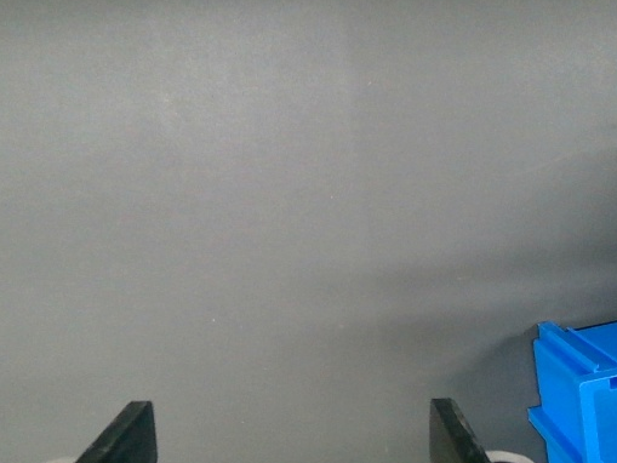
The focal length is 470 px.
Q1. Give an estimate of the distance between pixel [292, 303] and pixel [372, 400]. Report lengths in inches. Use a full sentence.
A1. distance from pixel [292, 303] to pixel [372, 400] is roughly 6.6 in

Q2. How far away from the viewer does pixel [538, 161] sit (inches)? Use a full sentence.
A2. In camera coordinates, pixel [538, 161] has a depth of 21.5 in.

Q3. please estimate depth for pixel [292, 303]
Report lengths in inches. Use a full sentence.
A3. Seen from the camera, pixel [292, 303] lies at a depth of 22.9 in.

Q4. Q: distance between pixel [525, 29] and pixel [201, 189] (inches)? Use a full sentence.
A4. The 3D distance between pixel [525, 29] and pixel [201, 189] comes to 16.1 in.

Q5. Please tell me the depth of pixel [532, 113] as seen from the camera. Report lengths in inches. Use a full sentence.
A5. In this image, the depth of pixel [532, 113] is roughly 21.2 in.

Q6. How far is pixel [372, 400] from where the picture was taken (inches)? Use a full sentence.
A6. In camera coordinates, pixel [372, 400] has a depth of 23.6 in.

